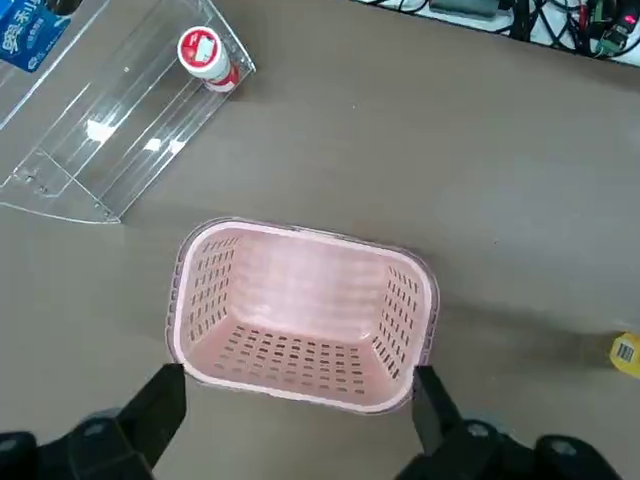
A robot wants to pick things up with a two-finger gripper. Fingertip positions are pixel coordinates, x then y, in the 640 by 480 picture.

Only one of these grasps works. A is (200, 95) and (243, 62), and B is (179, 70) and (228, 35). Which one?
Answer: B

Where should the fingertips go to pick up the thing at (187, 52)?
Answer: [[179, 78], [231, 33]]

